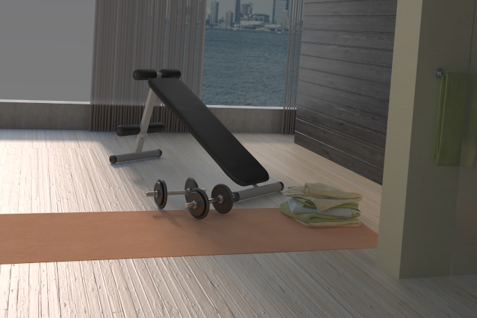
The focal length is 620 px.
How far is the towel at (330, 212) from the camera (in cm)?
369.2
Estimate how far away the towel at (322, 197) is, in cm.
370.5
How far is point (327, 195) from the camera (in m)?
3.616
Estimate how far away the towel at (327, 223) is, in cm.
367.0
